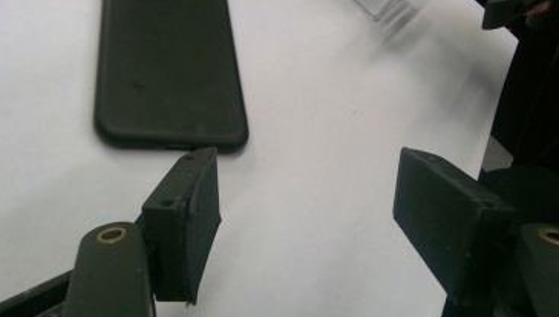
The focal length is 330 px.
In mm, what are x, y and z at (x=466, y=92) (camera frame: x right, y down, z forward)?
(187, -66, 336)

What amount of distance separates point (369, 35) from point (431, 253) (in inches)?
10.49

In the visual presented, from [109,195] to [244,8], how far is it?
0.567ft

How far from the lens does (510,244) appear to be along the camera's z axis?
0.071m

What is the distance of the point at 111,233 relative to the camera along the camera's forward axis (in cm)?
6.9

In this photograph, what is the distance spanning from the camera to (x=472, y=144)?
0.297 m

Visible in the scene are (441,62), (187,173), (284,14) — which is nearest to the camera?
(187,173)

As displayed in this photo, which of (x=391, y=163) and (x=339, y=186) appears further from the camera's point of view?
(x=391, y=163)

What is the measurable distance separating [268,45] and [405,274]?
178mm

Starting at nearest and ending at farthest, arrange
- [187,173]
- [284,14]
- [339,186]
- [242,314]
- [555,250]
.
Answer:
[555,250], [187,173], [242,314], [339,186], [284,14]

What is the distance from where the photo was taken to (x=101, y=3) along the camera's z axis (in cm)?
19.5

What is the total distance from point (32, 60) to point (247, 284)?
0.151 m

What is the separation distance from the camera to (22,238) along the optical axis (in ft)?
0.411

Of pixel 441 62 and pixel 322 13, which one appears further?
pixel 441 62

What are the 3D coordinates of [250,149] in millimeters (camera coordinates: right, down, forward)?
(-17, -5, 191)

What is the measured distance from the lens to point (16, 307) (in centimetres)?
5.8

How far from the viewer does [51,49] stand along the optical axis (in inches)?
6.63

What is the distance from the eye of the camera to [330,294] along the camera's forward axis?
0.169 m

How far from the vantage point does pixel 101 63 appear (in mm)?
170

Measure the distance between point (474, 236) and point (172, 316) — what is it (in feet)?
0.384

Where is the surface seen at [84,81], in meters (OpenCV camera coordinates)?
(-0.099, -0.039, 0.168)

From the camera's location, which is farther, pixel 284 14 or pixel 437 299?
pixel 284 14

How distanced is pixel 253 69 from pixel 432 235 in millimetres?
170
